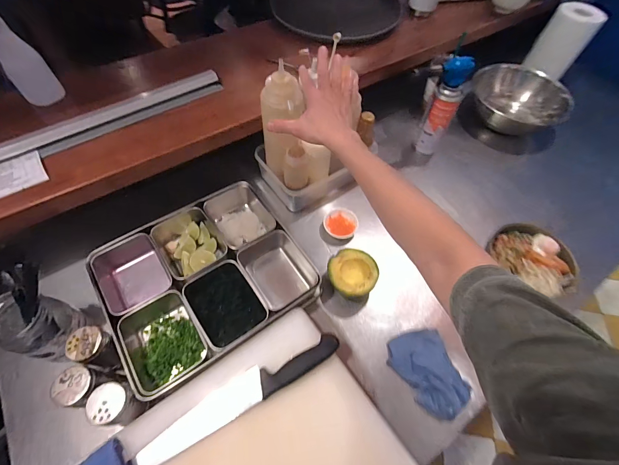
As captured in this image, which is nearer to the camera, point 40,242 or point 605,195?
point 40,242

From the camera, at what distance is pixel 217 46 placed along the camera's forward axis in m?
0.668

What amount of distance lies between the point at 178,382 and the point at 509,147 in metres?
1.009

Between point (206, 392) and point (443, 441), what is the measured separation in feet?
1.202

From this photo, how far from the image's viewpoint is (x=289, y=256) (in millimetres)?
616

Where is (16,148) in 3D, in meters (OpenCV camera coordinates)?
(-0.494, -0.141, 0.511)

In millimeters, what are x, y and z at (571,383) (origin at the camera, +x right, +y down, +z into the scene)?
(159, 91, 183)

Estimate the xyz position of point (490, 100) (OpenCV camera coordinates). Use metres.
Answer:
(0.535, -0.390, 0.895)

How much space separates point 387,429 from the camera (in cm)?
43.2

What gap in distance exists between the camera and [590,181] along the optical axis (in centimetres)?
88.6

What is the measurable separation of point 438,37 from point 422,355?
794 mm

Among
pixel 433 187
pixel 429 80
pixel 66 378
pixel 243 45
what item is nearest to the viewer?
pixel 66 378

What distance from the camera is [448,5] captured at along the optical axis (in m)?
0.839

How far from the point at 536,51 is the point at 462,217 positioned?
0.649 m

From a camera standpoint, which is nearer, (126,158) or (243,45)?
(126,158)

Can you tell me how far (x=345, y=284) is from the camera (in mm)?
556

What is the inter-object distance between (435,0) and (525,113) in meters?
0.395

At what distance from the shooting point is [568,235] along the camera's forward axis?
1011mm

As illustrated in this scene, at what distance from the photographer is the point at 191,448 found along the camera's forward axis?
43.3cm

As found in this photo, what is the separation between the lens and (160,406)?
44.0 cm

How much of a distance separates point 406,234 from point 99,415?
0.456m

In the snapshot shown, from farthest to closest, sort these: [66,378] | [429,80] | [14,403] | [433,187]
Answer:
[429,80]
[433,187]
[14,403]
[66,378]

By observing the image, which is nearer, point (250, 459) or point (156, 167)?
point (250, 459)
